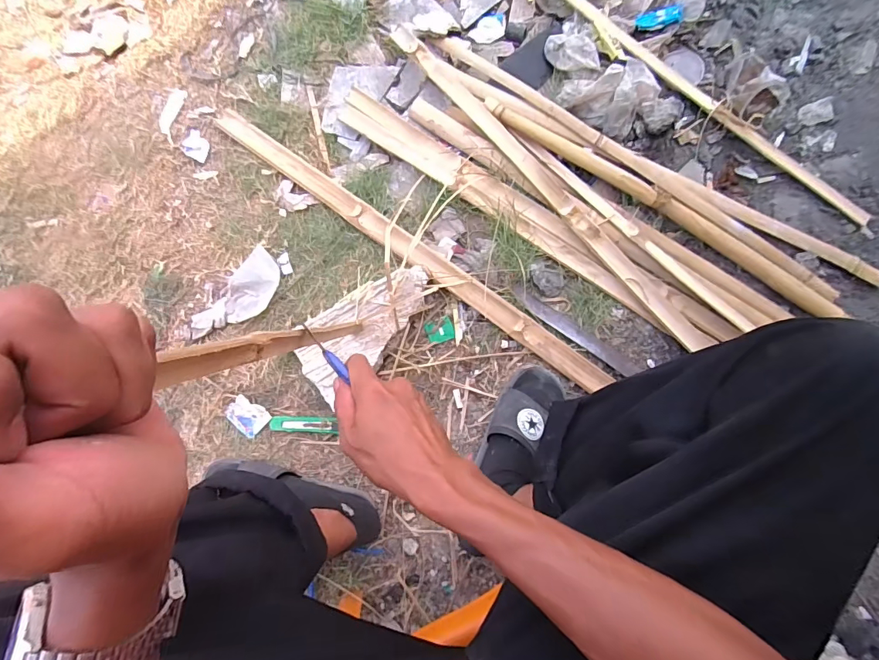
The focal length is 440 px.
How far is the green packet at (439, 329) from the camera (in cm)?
68.0
